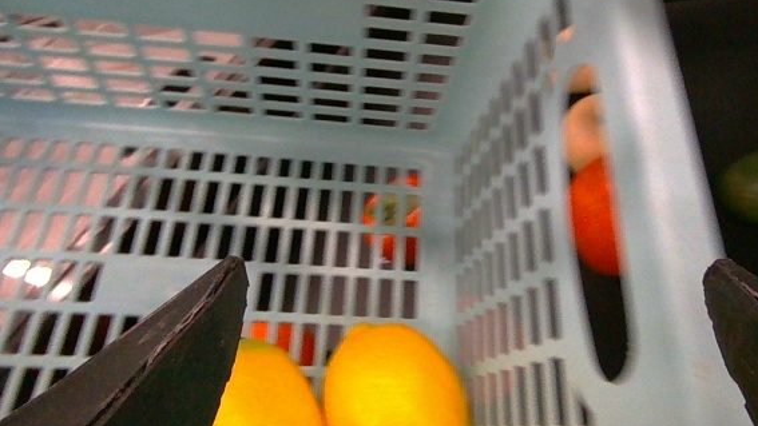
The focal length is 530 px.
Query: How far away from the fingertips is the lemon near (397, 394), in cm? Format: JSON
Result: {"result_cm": 15.1}
